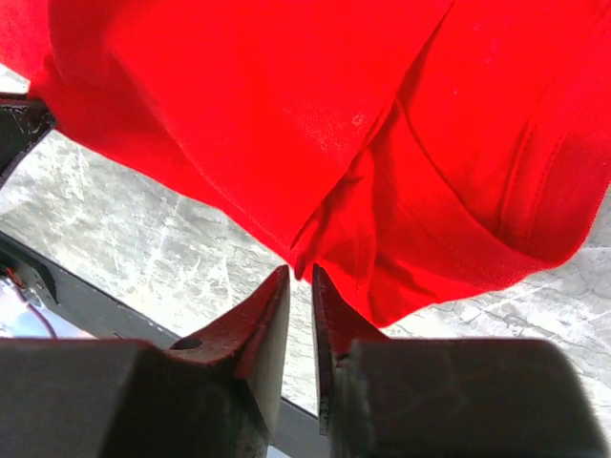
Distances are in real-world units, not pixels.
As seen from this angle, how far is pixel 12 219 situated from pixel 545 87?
0.454 meters

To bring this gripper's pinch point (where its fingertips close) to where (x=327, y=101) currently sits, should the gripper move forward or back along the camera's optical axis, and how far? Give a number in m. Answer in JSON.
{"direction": "back", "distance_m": 0.026}

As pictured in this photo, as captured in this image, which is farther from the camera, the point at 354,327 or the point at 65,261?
the point at 65,261

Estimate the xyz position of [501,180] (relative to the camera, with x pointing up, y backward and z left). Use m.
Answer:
(0.015, -0.123, -0.062)

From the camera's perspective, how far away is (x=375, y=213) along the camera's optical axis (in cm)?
14.5

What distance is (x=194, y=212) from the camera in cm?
22.0

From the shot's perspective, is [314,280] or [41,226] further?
[41,226]

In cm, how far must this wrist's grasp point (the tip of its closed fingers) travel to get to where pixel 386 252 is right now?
3.6

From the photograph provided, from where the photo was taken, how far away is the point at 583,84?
0.323ft

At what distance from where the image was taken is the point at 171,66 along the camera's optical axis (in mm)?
135

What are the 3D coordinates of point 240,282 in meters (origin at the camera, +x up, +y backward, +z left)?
(-0.036, -0.244, 0.047)

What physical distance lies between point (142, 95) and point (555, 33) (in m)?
0.139

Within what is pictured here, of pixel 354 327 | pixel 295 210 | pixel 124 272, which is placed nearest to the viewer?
pixel 354 327

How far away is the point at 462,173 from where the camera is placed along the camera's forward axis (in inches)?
5.03

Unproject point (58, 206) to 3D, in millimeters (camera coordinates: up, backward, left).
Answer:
(17, -303, 207)

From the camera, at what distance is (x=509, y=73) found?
105 millimetres

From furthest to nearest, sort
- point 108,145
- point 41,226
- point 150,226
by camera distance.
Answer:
point 41,226 → point 150,226 → point 108,145

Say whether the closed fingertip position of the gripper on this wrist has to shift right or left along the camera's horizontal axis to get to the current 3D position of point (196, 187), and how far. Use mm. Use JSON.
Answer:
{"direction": "left", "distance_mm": 51}

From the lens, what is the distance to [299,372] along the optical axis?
282 millimetres

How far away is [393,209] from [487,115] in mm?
45

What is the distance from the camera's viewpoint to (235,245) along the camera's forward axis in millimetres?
221

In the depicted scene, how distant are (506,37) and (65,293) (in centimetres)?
48.4

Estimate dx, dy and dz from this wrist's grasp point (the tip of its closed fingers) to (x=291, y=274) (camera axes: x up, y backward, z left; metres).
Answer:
(-0.008, -0.062, 0.007)

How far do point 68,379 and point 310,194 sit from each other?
11.0cm

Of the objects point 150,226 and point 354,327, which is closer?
point 354,327

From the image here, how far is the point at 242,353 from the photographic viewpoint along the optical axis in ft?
0.220
